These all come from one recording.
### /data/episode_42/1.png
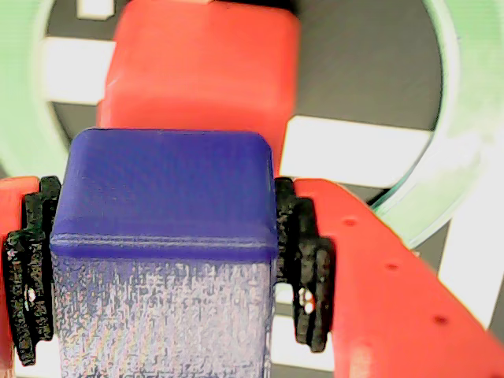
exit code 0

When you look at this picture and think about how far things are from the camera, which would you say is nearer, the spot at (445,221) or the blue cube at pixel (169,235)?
blue cube at pixel (169,235)
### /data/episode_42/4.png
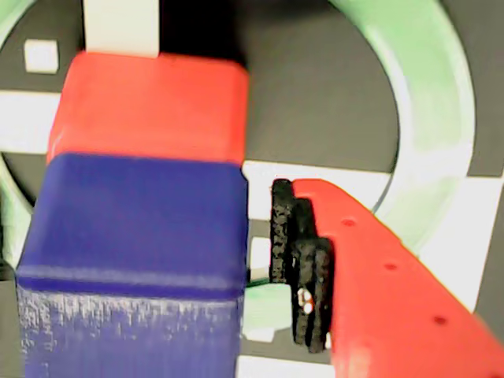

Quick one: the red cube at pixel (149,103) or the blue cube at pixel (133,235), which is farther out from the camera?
red cube
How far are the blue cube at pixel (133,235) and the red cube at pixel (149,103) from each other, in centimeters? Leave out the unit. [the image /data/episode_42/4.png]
4.8
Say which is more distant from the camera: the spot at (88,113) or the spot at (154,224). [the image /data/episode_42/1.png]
spot at (88,113)
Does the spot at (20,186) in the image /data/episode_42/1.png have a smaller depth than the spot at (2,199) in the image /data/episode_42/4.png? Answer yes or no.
Yes
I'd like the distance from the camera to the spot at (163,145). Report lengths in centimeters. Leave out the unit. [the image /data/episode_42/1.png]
11.5
